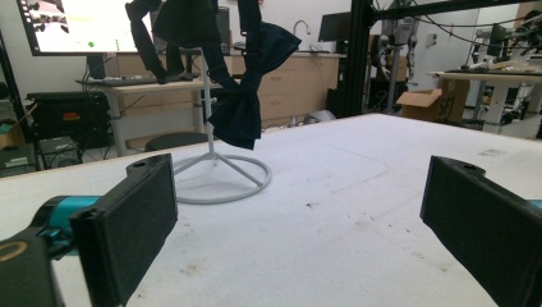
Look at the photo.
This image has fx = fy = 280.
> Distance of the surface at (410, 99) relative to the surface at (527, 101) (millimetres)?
Around 1043 millimetres.
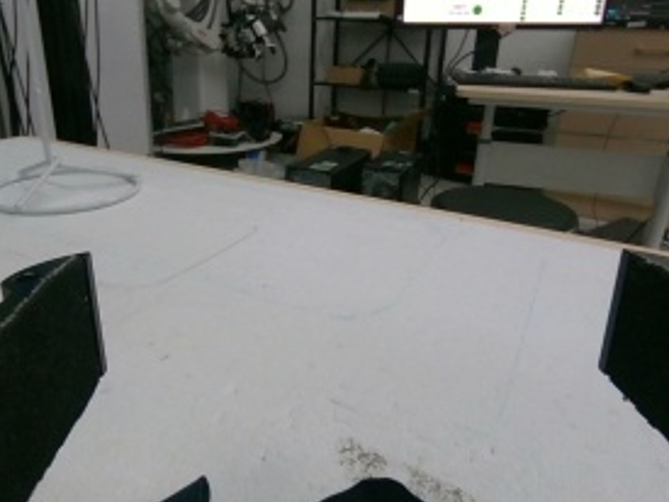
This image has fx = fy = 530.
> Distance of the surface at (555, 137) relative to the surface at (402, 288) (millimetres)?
Around 2323 millimetres.
